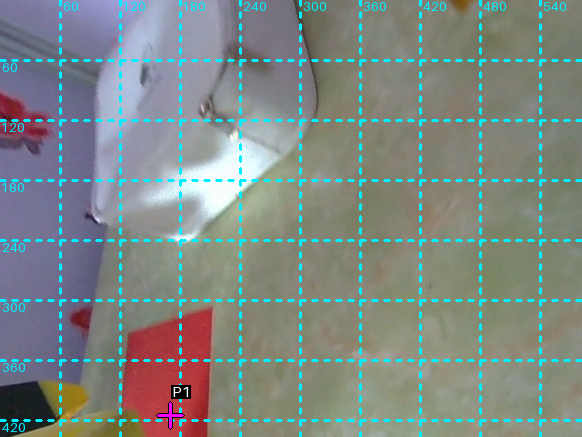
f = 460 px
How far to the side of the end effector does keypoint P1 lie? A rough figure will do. left by 20cm
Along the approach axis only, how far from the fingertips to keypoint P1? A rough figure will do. around 28cm
